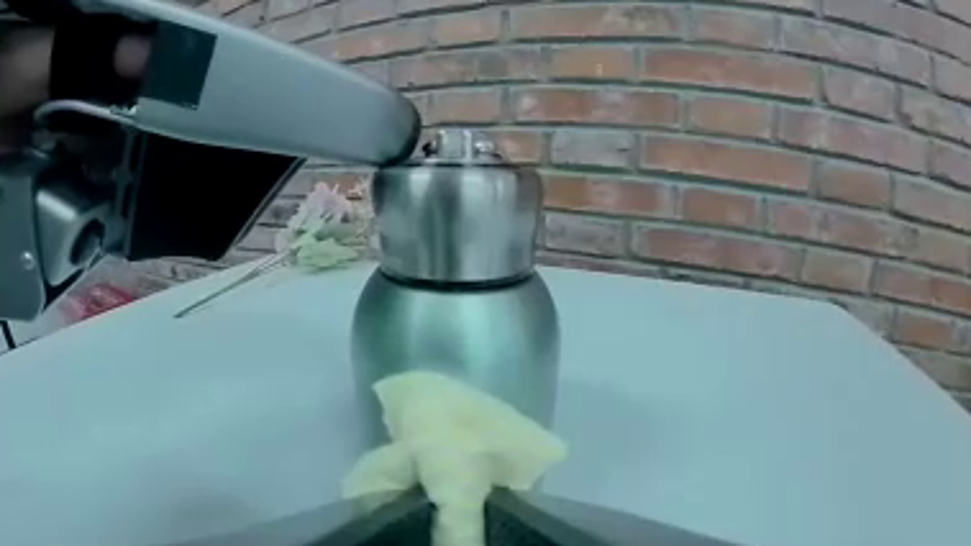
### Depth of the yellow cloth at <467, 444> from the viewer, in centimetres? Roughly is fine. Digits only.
11

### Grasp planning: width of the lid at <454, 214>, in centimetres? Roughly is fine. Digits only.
5

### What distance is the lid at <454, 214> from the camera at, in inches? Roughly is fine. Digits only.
4

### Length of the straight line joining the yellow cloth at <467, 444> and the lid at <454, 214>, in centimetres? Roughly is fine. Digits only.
6

